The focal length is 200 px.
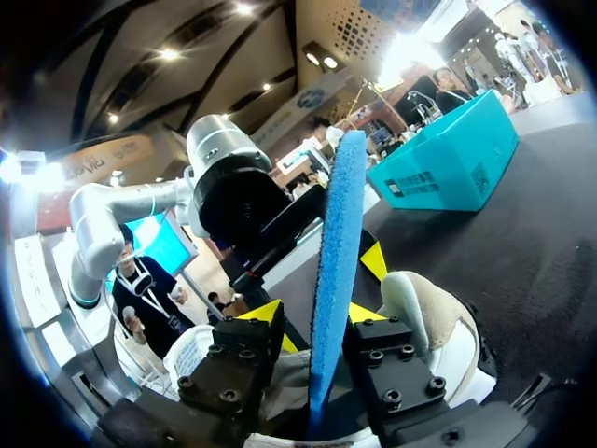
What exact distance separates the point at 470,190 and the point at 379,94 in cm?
635.3

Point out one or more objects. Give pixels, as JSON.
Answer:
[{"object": "insole", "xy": [339, 233]}]

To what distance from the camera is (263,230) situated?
0.579ft

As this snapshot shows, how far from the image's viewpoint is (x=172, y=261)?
45.77 inches

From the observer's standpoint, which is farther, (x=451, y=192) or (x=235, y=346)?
(x=451, y=192)

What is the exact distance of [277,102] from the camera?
19.328 ft

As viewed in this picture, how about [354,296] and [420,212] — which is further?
[420,212]

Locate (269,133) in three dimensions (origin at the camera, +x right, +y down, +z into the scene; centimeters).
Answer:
(-152.1, -338.5, 626.0)

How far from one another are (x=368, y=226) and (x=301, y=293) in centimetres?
30.3

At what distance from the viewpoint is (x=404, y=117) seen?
4.798 m

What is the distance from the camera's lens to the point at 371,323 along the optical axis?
83mm

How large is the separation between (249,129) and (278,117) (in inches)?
45.01

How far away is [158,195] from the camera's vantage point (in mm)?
426

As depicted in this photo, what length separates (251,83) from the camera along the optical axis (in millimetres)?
4730

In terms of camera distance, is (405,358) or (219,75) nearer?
(405,358)

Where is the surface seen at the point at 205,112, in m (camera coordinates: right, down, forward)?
(-3.283, -3.612, 4.615)

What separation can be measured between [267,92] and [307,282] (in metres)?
6.975

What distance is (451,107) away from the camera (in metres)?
1.143
